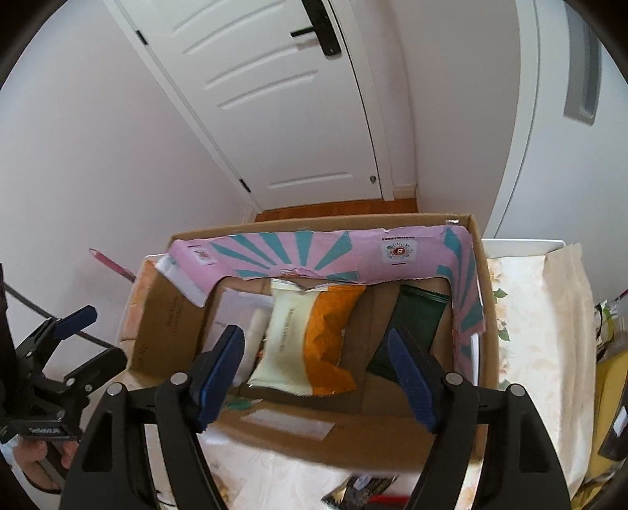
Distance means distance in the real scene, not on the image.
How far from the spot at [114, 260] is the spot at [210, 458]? 776 mm
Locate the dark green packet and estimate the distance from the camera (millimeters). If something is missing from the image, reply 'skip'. [408, 318], 209 mm
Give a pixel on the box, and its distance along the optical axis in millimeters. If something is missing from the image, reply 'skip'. [385, 436], 127 mm
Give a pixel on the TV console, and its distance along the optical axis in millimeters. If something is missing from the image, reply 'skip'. skip
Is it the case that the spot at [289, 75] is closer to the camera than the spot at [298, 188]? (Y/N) Y
